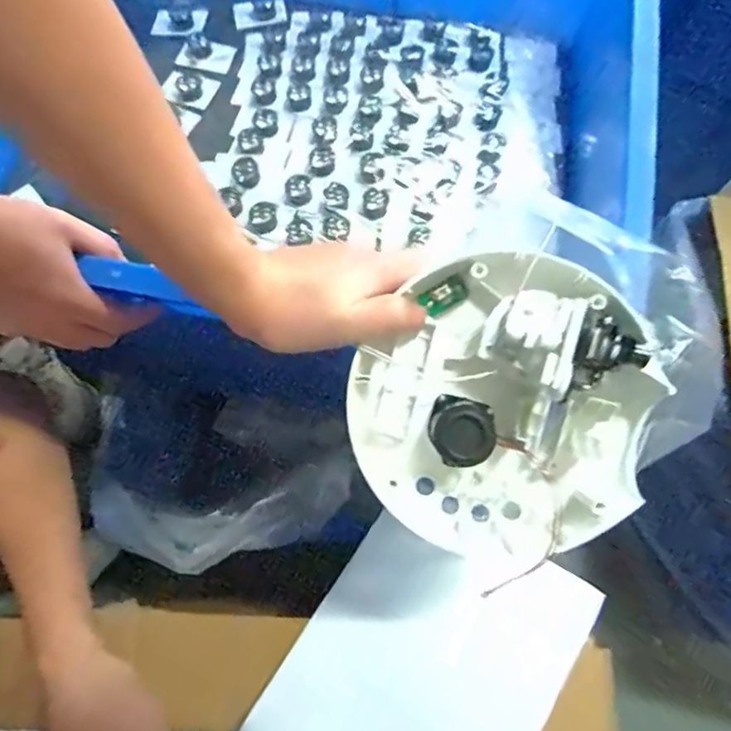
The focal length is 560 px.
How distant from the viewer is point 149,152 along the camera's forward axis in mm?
232

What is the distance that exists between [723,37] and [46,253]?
0.856 metres

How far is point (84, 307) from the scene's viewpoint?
0.355 meters

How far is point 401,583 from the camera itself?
0.531 meters

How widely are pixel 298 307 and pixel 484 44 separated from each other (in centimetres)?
40.7

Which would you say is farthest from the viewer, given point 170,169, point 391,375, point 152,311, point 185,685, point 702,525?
point 702,525

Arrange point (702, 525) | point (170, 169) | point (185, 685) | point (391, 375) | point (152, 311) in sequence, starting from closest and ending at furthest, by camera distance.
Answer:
point (170, 169), point (391, 375), point (152, 311), point (185, 685), point (702, 525)

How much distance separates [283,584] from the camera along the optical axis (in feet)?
1.732

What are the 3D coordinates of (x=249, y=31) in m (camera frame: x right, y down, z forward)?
(-0.116, -0.334, 0.564)

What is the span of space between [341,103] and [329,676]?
1.702 ft

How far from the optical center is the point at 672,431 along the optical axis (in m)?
0.382

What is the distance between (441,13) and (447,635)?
60.4 centimetres

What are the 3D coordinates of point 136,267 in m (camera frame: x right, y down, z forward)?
(-0.148, -0.064, 0.365)

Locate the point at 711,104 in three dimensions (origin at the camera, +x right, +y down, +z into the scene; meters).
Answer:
(0.488, -0.369, 0.794)

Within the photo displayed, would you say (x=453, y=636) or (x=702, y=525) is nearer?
(x=453, y=636)

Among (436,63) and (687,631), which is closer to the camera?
(436,63)

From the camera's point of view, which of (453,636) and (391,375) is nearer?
(391,375)

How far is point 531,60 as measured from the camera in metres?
0.552

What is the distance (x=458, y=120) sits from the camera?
0.509 m

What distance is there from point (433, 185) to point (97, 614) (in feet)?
1.584

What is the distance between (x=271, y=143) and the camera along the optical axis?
50.6cm

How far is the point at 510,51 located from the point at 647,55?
17.3cm

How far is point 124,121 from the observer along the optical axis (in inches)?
8.71
